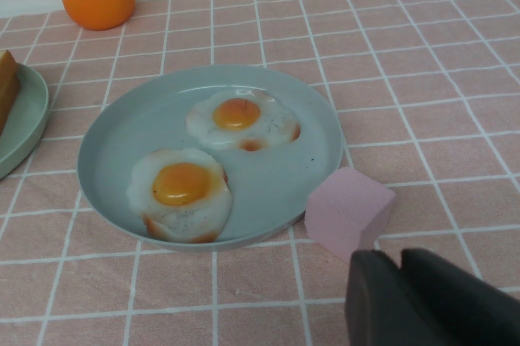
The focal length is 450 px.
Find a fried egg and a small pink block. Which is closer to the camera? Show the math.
Fried egg: at (178, 194), depth ≈ 29.5 cm
Small pink block: at (350, 202), depth ≈ 24.3 cm
Depths: 24.3 < 29.5
Closer to the camera: small pink block
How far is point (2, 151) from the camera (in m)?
0.36
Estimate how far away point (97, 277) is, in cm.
27.2
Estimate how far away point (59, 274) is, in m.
0.28
